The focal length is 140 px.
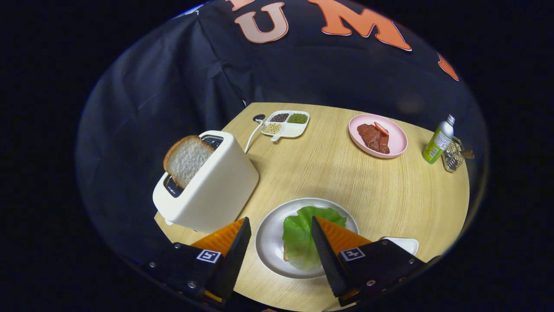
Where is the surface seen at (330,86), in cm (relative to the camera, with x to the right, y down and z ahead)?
(23.3, -40.6, 55.2)

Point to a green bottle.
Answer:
[438, 142]

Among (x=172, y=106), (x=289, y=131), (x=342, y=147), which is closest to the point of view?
(x=342, y=147)

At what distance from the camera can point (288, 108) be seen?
60.4 centimetres

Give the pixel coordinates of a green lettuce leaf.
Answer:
(303,236)

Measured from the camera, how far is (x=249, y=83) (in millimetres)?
803

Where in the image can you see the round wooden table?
[346, 182]

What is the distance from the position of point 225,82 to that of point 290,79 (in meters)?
0.449

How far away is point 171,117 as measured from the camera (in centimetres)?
61.0

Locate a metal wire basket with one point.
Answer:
(453,157)

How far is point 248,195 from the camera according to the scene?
32.4cm

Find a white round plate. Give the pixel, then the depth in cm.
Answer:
[270,236], 24.9 cm

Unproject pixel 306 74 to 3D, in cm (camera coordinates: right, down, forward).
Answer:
(12.5, -48.7, 56.0)

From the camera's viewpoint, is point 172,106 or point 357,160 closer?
point 357,160

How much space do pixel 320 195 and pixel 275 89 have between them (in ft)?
2.490

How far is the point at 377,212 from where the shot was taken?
0.795ft

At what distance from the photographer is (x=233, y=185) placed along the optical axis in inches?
10.57

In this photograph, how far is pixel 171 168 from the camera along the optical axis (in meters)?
0.177

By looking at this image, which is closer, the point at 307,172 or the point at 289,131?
the point at 307,172

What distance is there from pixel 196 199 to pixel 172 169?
0.224 ft

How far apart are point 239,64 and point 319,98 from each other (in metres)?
0.564

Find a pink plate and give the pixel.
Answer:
[396,137]

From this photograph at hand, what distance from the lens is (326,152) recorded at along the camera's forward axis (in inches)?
15.33
